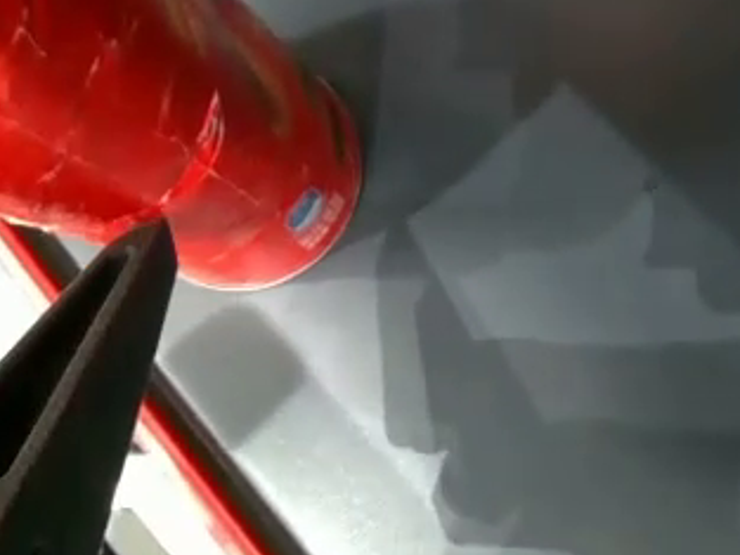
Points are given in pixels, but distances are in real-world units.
| measured distance the point at (547, 400) to the point at (485, 362) | 2.0 cm |
| camera-to-point at (419, 121) distance | 23.9 cm |
| sensor-to-point at (76, 159) distance | 12.1 cm |
